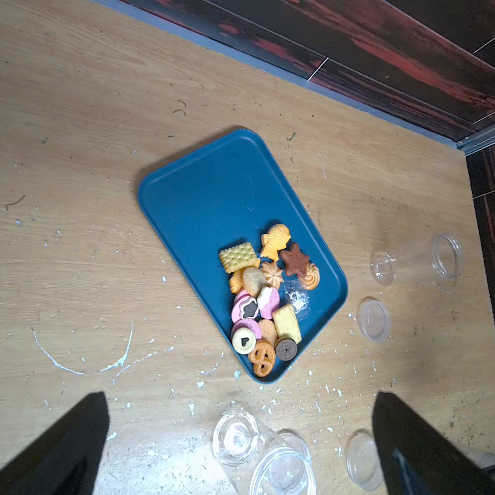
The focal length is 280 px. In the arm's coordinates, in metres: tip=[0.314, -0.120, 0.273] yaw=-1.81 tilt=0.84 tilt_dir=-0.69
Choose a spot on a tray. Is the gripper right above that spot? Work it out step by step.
Tray: at (207, 200)
Going straight down, the gripper lands at: (139, 353)
Gap right in the image ≈ 0.076 m
Gap up in the image ≈ 0.191 m
Image right, in the arm's axes = (cos(yaw), sin(yaw)) = (cos(-1.81), sin(-1.81)) = (-0.237, -0.972)
Image up, in the arm's axes = (-sin(yaw), cos(yaw)) = (0.972, -0.237)
Move = gap right × image right + gap up × image up = 0.076 × (-0.237, -0.972) + 0.191 × (0.972, -0.237) = (0.168, -0.119) m
New position = tip + move = (0.314, -0.120) + (0.168, -0.119) = (0.482, -0.239) m
Length of the move = √(0.168² + (-0.119)²) = 0.206 m
Lined up (within 0.02 m)? 0.206 ≥ 0.02, so no
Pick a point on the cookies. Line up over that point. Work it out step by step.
Cookies: at (263, 300)
Going straight down, the gripper lands at: (139, 353)
Gap right in the image ≈ 0.145 m
Gap up in the image ≈ 0.059 m
Image right, in the arm's axes = (cos(yaw), sin(yaw)) = (cos(-1.81), sin(-1.81)) = (-0.237, -0.972)
Image up, in the arm's axes = (-sin(yaw), cos(yaw)) = (0.972, -0.237)
Move = gap right × image right + gap up × image up = 0.145 × (-0.237, -0.972) + 0.059 × (0.972, -0.237) = (0.023, -0.155) m
New position = tip + move = (0.314, -0.120) + (0.023, -0.155) = (0.337, -0.275) m
Length of the move = √(0.023² + (-0.155)²) = 0.157 m
Lined up before moving (within 0.02 m)? 0.157 ≥ 0.02, so no
